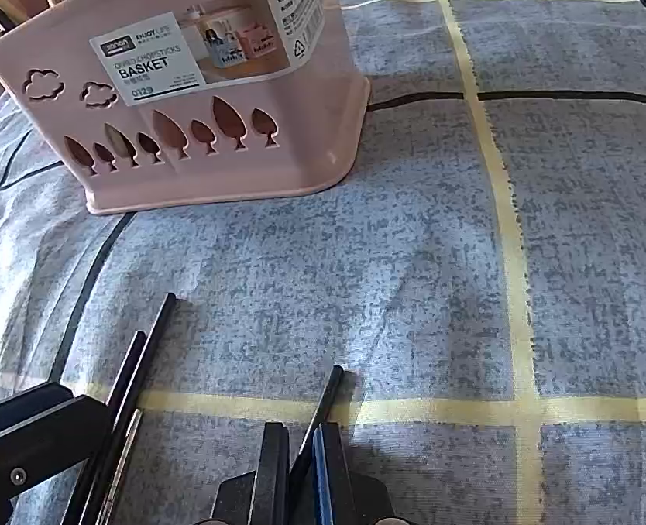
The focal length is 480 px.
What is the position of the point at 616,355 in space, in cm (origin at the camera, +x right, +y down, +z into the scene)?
(8.5, 2.4, 11.6)

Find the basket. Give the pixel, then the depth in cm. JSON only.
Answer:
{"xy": [221, 109], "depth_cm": 17.8}

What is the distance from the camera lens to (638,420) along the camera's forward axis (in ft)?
0.334

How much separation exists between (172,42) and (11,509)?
0.158m

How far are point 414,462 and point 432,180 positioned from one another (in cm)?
10.6

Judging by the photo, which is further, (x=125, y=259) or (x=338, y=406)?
(x=125, y=259)

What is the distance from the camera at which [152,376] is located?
6.03 inches

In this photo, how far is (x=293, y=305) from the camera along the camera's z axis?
0.518ft

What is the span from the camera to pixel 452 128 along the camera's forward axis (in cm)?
19.8

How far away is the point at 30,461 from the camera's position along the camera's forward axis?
109 millimetres

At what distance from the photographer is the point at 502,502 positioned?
3.94 inches

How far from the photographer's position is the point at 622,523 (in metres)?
0.087

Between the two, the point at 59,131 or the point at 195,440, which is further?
the point at 59,131

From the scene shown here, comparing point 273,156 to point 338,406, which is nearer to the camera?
point 338,406

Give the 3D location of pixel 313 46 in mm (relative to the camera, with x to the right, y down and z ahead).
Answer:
(-3, -82, 167)

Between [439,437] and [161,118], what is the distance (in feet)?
0.519

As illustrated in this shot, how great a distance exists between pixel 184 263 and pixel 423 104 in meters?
0.131

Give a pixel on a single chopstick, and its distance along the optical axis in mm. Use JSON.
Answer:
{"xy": [326, 397], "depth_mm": 131}

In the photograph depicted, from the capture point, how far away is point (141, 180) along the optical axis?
214mm
